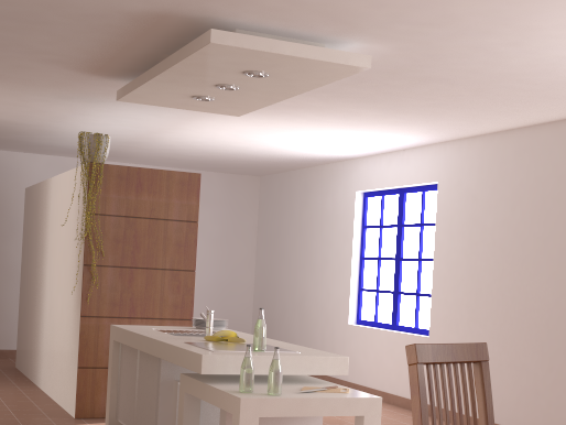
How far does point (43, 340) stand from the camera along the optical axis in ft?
30.6

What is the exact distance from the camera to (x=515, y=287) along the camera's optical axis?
25.1 ft

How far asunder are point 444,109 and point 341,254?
3.78m

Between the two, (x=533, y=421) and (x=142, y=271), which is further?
(x=142, y=271)

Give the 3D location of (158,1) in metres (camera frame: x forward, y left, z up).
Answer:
(4.83, 0.59, 1.01)

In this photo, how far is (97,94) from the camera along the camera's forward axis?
7.60 metres

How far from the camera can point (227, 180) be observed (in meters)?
13.2

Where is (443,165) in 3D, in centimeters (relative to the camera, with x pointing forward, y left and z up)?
(887, -146, 43)

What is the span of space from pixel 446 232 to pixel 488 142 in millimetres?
962

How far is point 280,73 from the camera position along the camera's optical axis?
18.4ft

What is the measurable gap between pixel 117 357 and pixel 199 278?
616 cm

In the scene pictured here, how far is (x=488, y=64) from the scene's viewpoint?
5630 millimetres

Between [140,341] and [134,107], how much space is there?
2.62 meters

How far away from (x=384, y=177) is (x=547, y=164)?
8.85ft

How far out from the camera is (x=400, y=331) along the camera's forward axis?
947 cm

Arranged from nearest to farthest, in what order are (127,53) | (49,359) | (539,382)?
(127,53) < (539,382) < (49,359)

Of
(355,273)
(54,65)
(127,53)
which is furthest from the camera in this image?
(355,273)

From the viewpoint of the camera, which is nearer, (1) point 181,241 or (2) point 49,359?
(1) point 181,241

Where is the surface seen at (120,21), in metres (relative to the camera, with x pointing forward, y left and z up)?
(5.28, 0.84, 0.99)

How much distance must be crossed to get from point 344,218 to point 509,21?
615 centimetres

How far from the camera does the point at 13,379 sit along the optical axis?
392 inches

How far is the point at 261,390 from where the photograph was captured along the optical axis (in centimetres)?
481

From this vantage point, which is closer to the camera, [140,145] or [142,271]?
[142,271]
